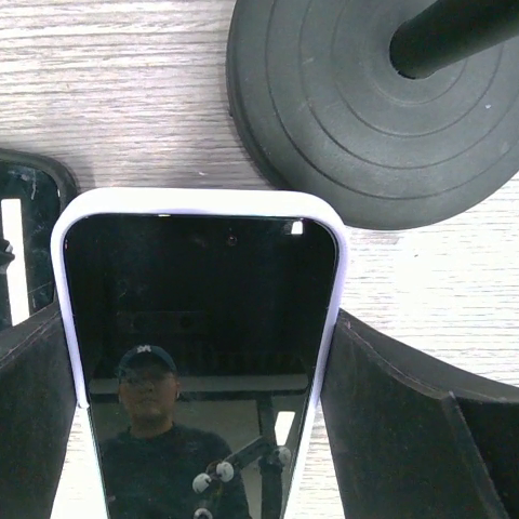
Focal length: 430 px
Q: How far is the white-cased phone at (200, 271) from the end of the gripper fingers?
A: About 1.6 inches.
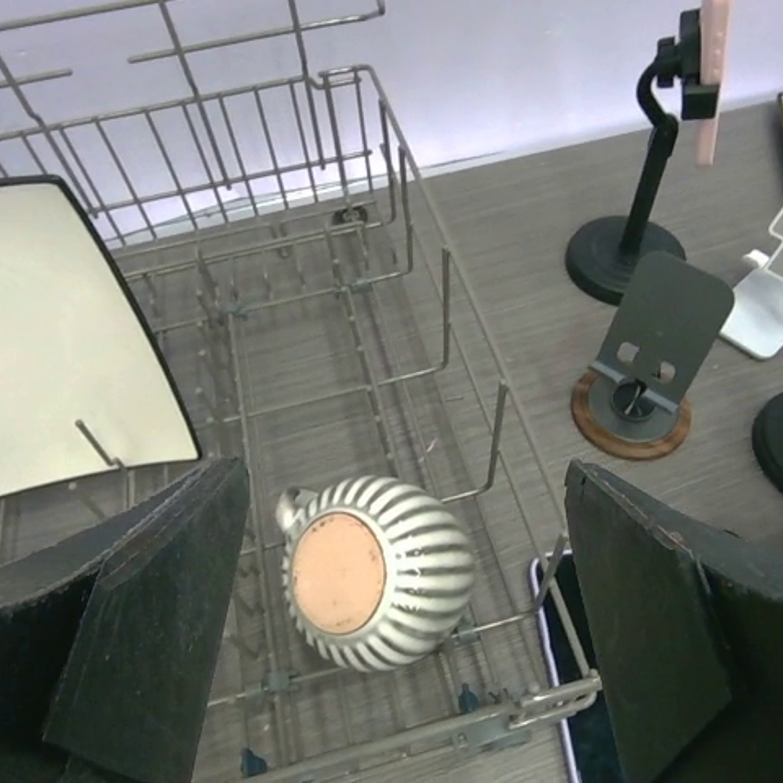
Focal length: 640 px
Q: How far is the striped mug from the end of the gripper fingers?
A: About 6.8 inches.
